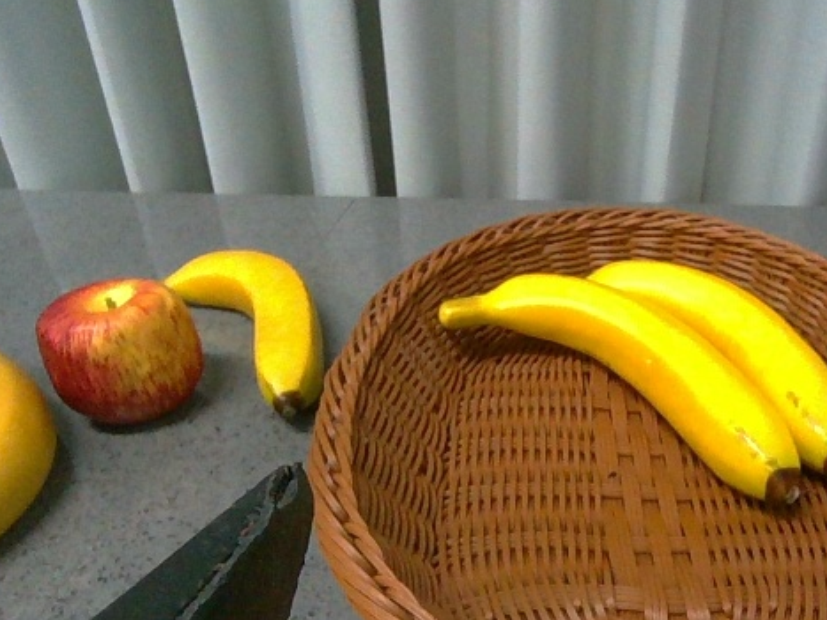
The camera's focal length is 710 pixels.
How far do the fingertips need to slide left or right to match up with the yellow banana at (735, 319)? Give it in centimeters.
10.1 to the right
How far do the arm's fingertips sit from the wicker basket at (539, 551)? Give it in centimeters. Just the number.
18.5
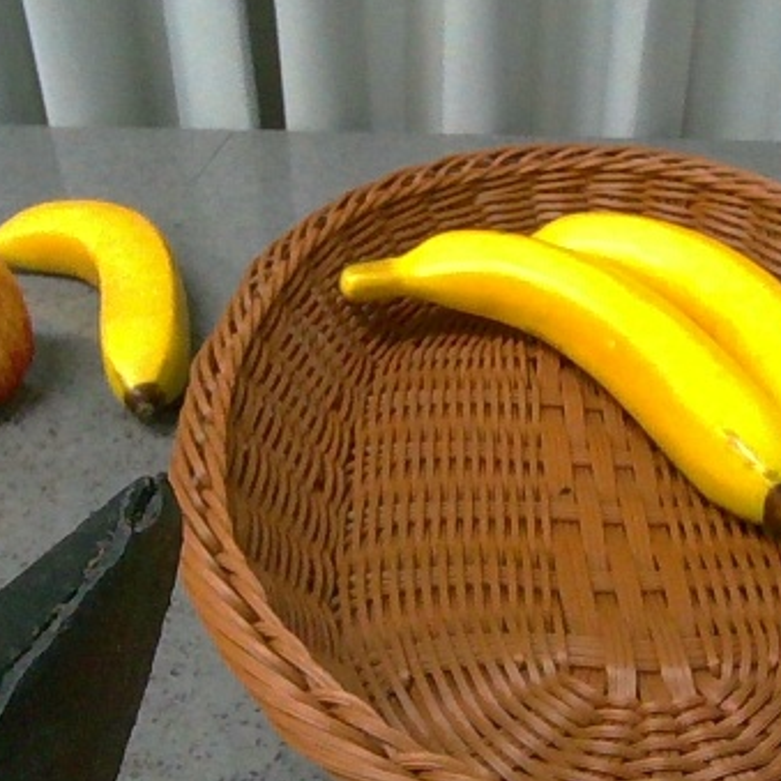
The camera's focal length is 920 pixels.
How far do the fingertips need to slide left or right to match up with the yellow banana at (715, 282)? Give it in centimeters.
9.6 to the right
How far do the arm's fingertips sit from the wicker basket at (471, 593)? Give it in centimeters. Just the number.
18.4
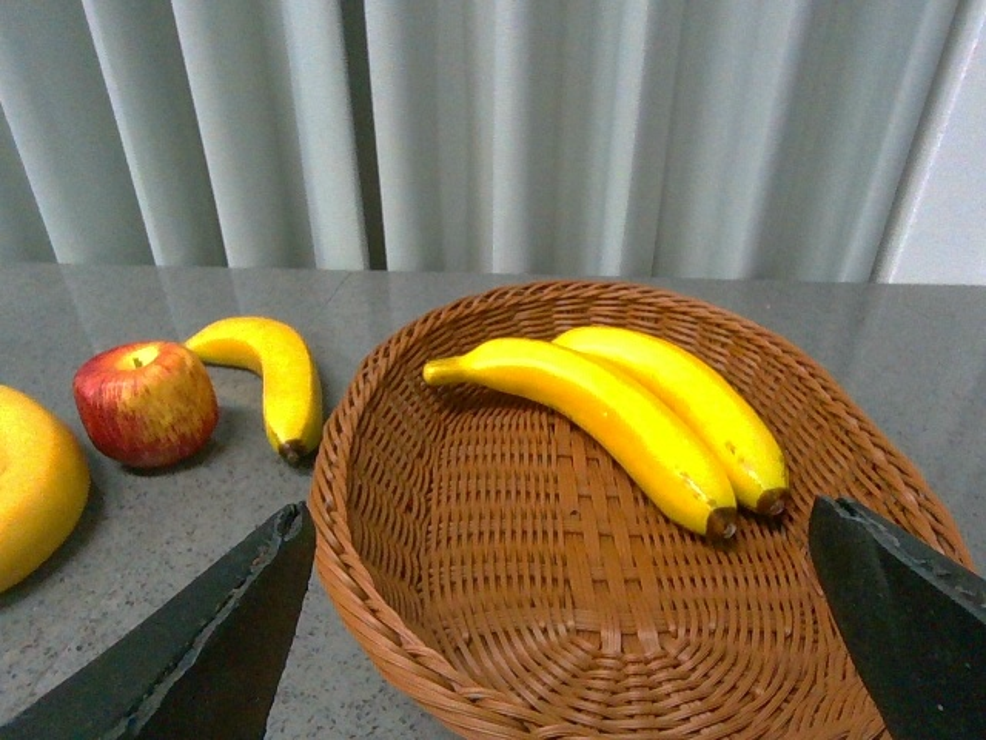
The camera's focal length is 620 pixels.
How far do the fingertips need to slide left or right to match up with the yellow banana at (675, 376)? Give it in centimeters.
9.7 to the right
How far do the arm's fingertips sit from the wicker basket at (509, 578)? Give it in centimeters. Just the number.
18.5
